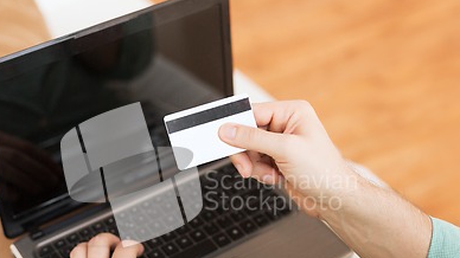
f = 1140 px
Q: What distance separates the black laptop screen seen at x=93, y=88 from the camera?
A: The depth is 128 cm.
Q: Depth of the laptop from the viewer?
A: Roughly 131 cm.
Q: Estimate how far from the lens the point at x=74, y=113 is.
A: 128 cm, roughly.
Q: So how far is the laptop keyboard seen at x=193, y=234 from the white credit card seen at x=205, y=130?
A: ~19 cm
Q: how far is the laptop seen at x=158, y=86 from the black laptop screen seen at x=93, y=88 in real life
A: roughly 8 cm
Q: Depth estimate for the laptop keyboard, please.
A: 131 cm from the camera.
